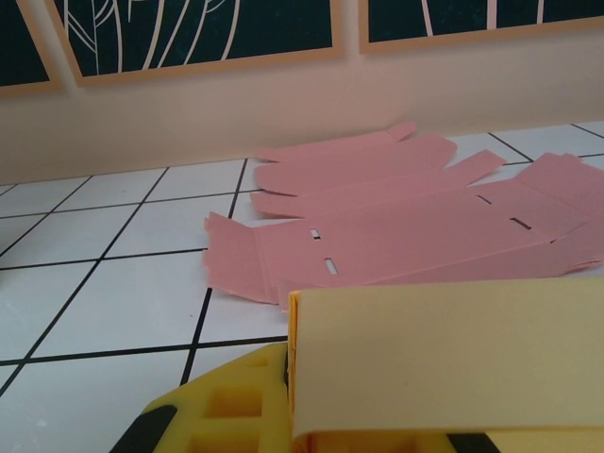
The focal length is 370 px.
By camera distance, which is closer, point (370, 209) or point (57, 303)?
point (57, 303)

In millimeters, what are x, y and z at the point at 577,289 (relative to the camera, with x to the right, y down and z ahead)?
(57, 12, 76)

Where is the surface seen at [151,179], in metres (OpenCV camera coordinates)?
(-0.175, -0.057, 0.437)

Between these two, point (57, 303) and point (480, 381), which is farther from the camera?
point (57, 303)

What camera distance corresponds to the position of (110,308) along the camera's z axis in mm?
245

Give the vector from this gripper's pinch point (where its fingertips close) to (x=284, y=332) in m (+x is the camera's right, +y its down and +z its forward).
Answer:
(-0.010, 0.024, 0.117)

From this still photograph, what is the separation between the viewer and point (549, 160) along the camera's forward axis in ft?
1.058

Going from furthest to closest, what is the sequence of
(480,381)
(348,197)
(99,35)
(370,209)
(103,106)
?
1. (103,106)
2. (99,35)
3. (348,197)
4. (370,209)
5. (480,381)

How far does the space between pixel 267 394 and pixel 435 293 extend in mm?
40

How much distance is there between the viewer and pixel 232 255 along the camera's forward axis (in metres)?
0.252

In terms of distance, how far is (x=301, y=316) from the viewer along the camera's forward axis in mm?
76

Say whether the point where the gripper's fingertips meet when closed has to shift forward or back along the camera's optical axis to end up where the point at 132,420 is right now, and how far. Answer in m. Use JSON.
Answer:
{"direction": "forward", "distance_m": 0.079}

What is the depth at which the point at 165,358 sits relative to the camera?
0.204m

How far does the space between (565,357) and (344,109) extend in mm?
447

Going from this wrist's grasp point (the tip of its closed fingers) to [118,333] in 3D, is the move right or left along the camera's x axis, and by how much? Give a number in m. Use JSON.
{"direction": "left", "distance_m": 0.111}

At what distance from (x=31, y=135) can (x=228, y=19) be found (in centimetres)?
30.0

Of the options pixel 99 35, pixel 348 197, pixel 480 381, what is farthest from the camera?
pixel 99 35

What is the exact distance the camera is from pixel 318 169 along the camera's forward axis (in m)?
0.403

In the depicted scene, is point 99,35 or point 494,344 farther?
point 99,35

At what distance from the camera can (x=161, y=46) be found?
1.434ft

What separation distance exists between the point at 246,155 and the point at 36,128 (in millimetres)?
276

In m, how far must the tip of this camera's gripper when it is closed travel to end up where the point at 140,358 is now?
0.148

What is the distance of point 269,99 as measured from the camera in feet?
1.532

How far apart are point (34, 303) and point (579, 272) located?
14.07 inches

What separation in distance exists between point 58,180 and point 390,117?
16.99 inches

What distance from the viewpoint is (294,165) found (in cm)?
42.0

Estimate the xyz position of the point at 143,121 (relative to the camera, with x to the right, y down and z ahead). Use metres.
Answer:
(-0.201, -0.138, 0.478)
